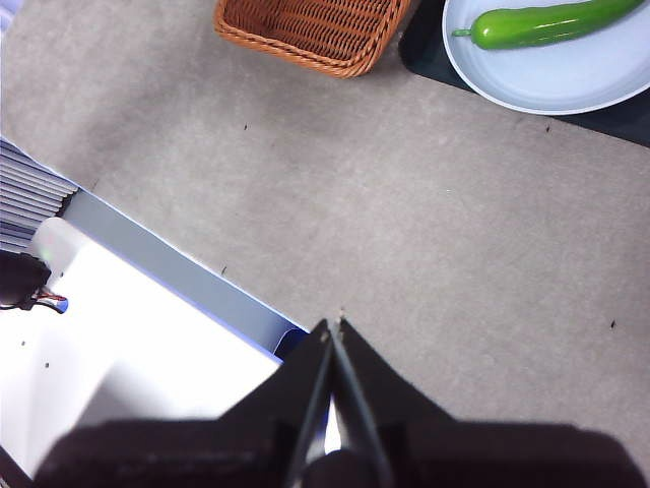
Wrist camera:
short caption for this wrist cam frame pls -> Gripper above a grey surface with basket and plate
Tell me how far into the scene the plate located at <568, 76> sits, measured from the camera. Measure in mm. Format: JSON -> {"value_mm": 384}
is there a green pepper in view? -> Yes, there's a long green one near the top right.
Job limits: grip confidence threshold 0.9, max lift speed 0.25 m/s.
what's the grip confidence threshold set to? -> 0.9
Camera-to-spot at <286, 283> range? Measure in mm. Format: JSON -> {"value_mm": 443}
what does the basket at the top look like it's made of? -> It looks like woven brown wicker or rattan.
